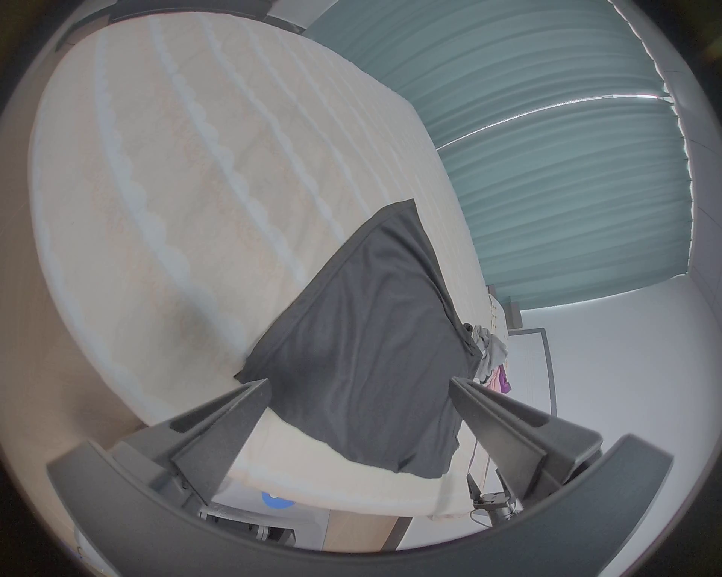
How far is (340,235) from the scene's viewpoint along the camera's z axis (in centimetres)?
21.4

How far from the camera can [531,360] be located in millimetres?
1184

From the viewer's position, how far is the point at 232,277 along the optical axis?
0.124 m

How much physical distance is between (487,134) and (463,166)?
296 mm

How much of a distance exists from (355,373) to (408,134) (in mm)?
749

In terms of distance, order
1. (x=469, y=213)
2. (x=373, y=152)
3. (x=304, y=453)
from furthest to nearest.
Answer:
(x=469, y=213)
(x=373, y=152)
(x=304, y=453)

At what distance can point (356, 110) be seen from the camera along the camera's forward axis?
0.311 meters

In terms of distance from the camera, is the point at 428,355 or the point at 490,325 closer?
the point at 428,355

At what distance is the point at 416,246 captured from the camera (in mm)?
346

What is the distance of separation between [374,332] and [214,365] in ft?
0.537

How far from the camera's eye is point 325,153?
0.713ft

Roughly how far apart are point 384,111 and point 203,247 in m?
0.624

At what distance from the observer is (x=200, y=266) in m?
0.107

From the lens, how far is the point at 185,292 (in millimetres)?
98

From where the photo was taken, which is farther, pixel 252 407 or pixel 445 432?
pixel 445 432

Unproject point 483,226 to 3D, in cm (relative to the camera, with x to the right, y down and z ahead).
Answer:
(102.5, -51.6, 141.4)

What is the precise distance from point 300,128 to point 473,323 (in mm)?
814

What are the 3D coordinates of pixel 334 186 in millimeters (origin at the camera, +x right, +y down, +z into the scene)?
(-32, -125, 220)

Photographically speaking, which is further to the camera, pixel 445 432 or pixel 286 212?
pixel 445 432

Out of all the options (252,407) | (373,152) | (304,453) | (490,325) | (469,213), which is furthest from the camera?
(469,213)

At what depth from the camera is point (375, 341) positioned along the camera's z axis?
8.75 inches

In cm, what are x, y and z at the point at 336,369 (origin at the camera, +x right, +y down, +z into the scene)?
(-2.2, 7.5, 17.2)

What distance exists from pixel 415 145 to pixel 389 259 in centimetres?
59.5
